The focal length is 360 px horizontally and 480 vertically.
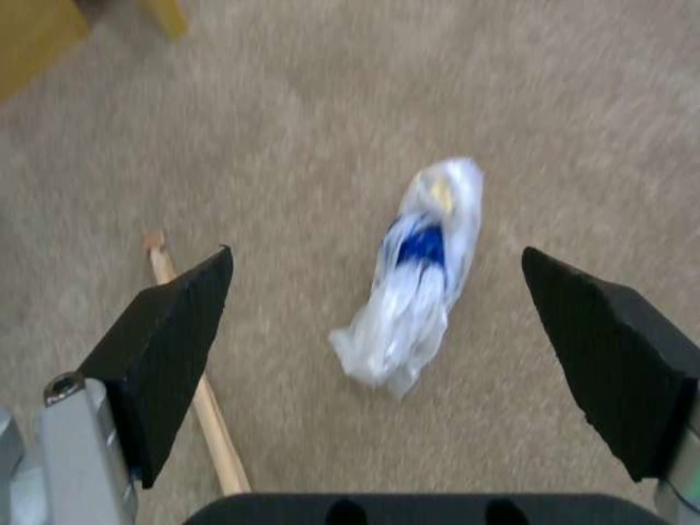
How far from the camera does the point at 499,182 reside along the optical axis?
1.134 ft

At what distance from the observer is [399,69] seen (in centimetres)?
41.2

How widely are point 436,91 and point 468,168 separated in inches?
5.13

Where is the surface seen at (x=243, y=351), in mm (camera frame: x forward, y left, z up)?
(309, 95, -58)

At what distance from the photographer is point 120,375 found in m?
0.071

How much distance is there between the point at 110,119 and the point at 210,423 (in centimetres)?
30.8

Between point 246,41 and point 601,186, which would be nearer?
point 601,186

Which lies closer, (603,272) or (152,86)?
(603,272)

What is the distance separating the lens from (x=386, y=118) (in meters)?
0.388

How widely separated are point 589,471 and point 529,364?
66 millimetres

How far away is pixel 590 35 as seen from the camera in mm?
404

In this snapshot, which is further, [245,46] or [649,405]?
[245,46]

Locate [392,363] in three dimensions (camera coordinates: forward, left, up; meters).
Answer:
(0.253, -0.029, -0.053)

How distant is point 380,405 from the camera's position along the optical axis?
285 millimetres

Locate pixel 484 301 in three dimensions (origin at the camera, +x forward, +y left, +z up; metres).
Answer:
(0.306, -0.115, -0.025)

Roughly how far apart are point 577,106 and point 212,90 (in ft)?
1.346

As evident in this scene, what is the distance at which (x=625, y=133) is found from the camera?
35.2 cm

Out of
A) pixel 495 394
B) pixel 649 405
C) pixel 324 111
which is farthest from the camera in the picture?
pixel 324 111

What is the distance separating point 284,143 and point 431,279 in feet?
0.699

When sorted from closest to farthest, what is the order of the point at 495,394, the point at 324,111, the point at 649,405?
the point at 649,405
the point at 495,394
the point at 324,111

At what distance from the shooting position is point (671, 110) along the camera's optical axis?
35.6cm

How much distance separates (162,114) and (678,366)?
1.540ft

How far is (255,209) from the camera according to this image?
35.9 cm
